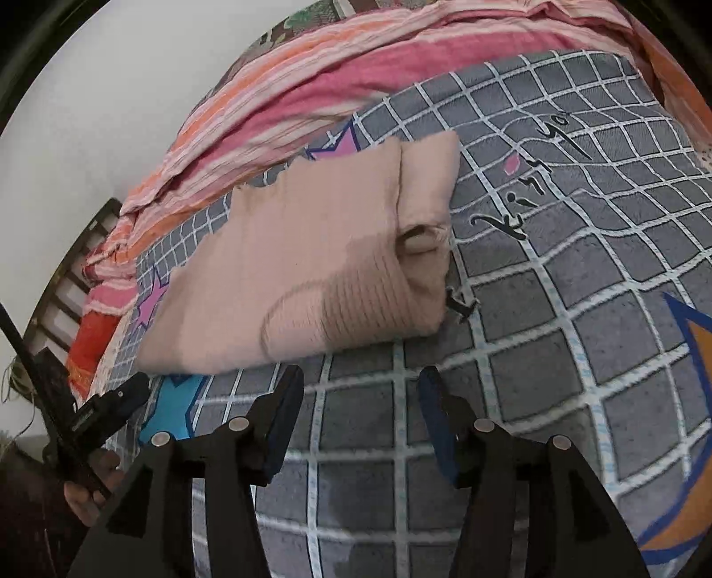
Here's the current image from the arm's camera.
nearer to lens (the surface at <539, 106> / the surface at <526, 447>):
The surface at <526, 447>.
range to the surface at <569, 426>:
6.9 centimetres.
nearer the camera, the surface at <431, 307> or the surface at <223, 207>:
The surface at <431, 307>.
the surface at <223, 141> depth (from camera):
35.9 centimetres.
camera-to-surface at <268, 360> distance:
16.7 centimetres.
